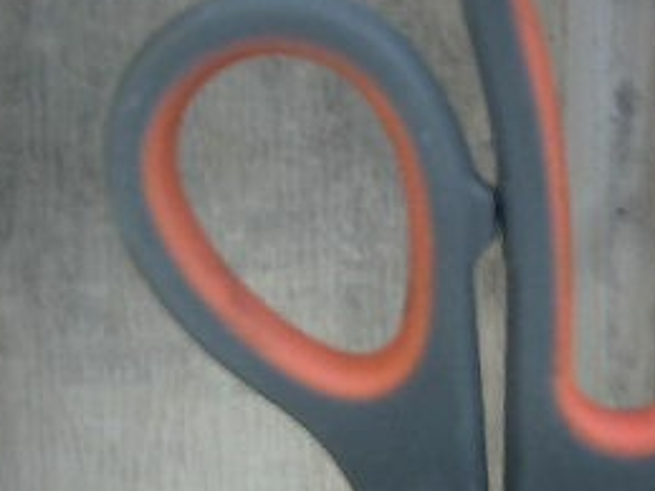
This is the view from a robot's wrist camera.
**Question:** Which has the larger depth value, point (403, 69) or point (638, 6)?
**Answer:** point (638, 6)

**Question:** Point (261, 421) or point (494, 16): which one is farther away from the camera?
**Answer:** point (261, 421)

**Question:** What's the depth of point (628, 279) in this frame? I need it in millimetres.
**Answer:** around 218 millimetres

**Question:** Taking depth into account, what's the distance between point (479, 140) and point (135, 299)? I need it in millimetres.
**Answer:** around 81 millimetres

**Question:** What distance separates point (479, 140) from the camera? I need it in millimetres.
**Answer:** around 250 millimetres

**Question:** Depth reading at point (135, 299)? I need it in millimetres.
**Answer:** around 254 millimetres

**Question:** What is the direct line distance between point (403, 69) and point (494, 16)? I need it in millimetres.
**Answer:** around 12 millimetres

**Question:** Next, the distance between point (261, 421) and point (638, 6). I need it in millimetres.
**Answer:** around 120 millimetres

